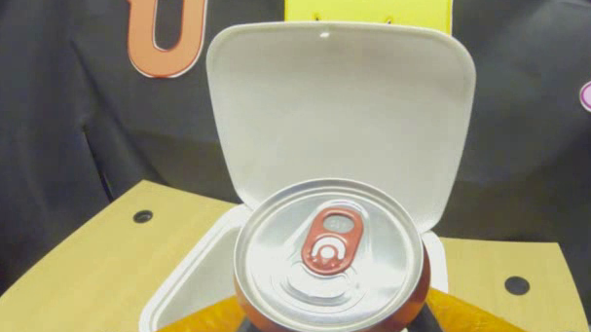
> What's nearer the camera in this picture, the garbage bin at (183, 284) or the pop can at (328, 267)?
The pop can
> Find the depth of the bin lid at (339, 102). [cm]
19.9 centimetres
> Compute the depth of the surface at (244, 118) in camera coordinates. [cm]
22.9 centimetres
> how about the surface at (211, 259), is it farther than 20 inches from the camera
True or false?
False
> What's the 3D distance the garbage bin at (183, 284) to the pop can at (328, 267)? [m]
0.162 metres
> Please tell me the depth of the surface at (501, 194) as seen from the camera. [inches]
18.6 inches
